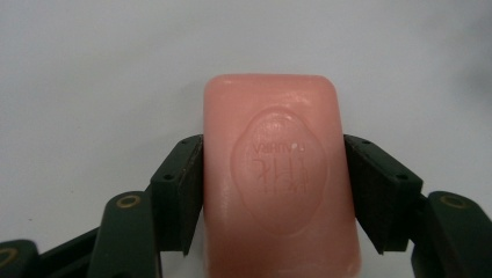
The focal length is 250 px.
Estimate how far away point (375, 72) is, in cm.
13.2
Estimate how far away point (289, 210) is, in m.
0.078
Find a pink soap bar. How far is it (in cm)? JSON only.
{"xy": [281, 233], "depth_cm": 7.7}
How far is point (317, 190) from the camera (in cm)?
8.0
